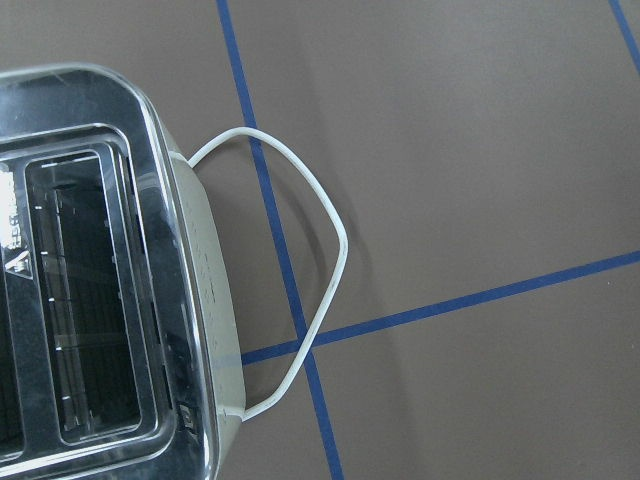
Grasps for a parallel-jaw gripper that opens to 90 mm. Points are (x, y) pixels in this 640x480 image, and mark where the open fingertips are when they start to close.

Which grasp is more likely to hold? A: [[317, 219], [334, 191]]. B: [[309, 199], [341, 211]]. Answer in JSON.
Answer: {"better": "A", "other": "slips"}

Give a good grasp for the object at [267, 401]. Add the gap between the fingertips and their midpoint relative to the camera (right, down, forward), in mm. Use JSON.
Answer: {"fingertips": [[320, 264], [357, 263]], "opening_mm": 34, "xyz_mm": [17, 20, 421]}

